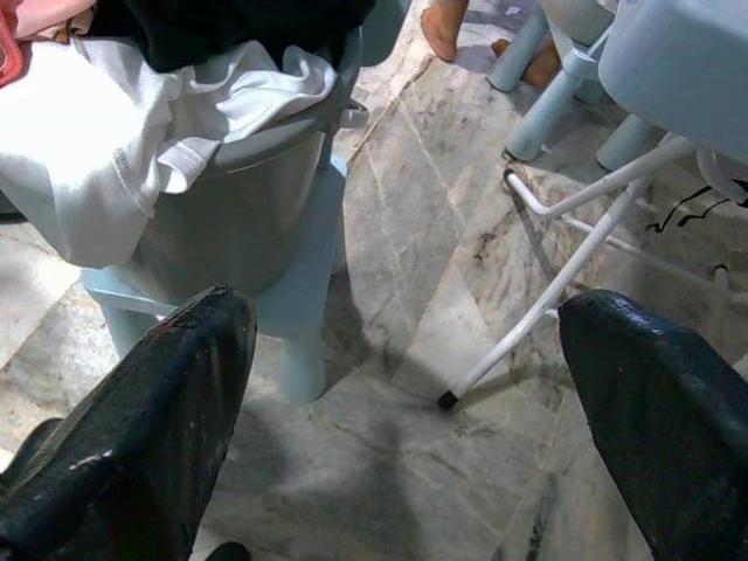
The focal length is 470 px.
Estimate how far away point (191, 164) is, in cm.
25.9
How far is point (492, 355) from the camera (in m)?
0.791
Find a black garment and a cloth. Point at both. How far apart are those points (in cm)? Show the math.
Black garment: at (175, 34), depth ~ 25.8 cm
Cloth: at (105, 133), depth ~ 24.1 cm
Offset across the image ~ 6.7 cm
Depth offset = 25.8 - 24.1 = 1.7 cm
Distance = sqrt(offset across the image**2 + depth offset**2) = sqrt(6.7**2 + 1.7**2) = 6.9 cm
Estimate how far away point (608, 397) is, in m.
0.082
